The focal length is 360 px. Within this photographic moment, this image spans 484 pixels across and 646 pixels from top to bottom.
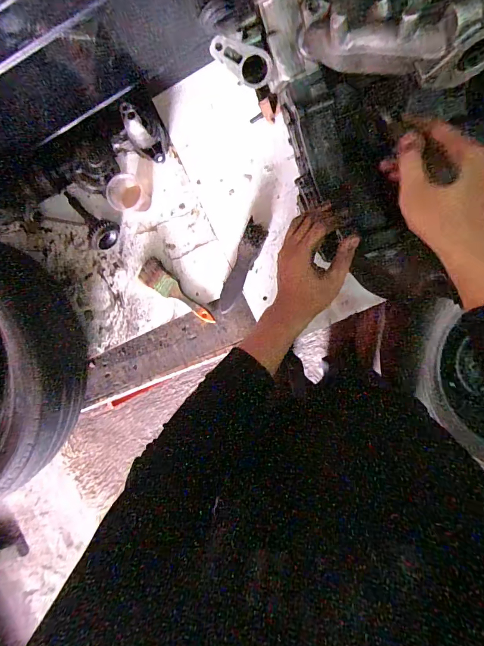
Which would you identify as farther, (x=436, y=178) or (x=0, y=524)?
(x=0, y=524)

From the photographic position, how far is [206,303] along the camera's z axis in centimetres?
70.5

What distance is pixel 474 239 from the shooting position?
0.347 metres

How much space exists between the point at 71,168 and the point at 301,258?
1.700 feet

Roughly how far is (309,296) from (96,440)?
1349 millimetres

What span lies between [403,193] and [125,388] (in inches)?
24.58

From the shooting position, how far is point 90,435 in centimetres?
146.4

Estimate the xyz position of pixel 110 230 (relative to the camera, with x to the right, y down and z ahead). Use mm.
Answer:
(-270, -191, 688)

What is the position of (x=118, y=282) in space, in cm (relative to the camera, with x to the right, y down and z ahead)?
(-26.3, -8.7, 72.2)

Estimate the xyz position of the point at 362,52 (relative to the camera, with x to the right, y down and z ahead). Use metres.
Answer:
(0.119, -0.272, 0.346)

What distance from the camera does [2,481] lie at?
619mm

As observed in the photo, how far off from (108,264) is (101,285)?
4.5cm

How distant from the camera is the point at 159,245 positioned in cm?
70.5

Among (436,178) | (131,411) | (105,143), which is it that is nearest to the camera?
(436,178)

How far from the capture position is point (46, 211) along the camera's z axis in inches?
26.91

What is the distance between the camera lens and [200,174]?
2.237 ft

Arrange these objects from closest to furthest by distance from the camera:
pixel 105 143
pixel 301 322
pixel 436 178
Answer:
pixel 436 178
pixel 301 322
pixel 105 143

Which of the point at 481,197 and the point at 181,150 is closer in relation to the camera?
the point at 481,197

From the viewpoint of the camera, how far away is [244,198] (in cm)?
68.0

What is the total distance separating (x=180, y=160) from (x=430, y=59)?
1.544 feet

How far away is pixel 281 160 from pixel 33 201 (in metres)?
0.504

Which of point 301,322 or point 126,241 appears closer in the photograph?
point 301,322

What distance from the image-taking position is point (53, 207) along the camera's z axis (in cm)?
68.6
